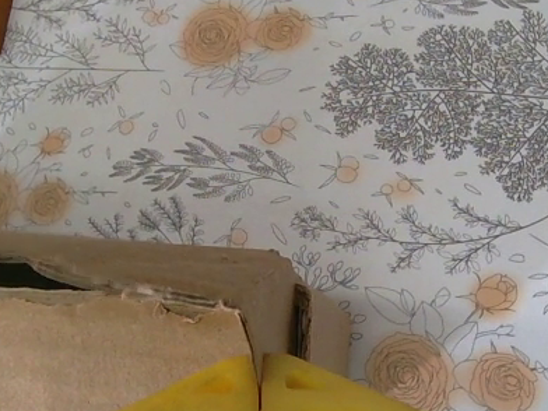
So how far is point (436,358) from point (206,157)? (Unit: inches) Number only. 6.2
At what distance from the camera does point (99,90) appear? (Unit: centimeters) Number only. 33.5
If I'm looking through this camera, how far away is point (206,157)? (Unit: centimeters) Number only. 30.9
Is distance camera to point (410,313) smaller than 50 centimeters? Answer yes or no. yes
